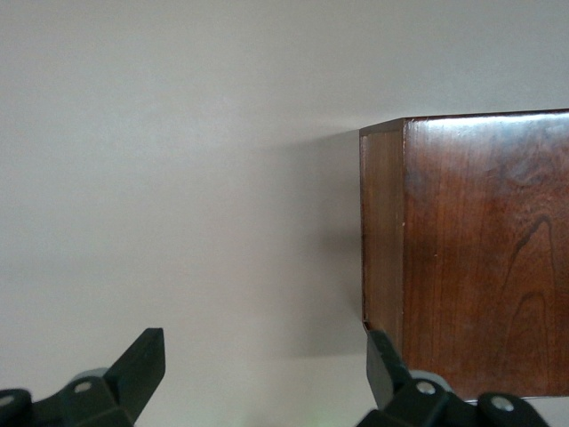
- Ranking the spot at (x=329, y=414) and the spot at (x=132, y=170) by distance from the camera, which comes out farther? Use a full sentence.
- For the spot at (x=329, y=414) versus the spot at (x=132, y=170), the deeper object is the spot at (x=329, y=414).
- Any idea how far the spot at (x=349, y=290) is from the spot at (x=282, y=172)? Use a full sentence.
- Measured in 3D, the distance from the spot at (x=349, y=290) to the spot at (x=282, y=172) is 9.6 inches.
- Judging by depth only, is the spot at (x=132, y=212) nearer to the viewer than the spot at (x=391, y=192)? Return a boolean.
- False
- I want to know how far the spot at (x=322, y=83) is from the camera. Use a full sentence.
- By my estimate, the spot at (x=322, y=83) is 21.8 inches from the camera.
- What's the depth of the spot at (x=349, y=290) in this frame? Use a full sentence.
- In this image, the depth of the spot at (x=349, y=290) is roughly 24.4 inches.
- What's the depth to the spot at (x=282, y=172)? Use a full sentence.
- The spot at (x=282, y=172) lies at roughly 22.8 inches from the camera.
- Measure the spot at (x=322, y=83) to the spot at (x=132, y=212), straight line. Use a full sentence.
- The direct distance between the spot at (x=322, y=83) and the spot at (x=132, y=212) works out to 15.2 inches.
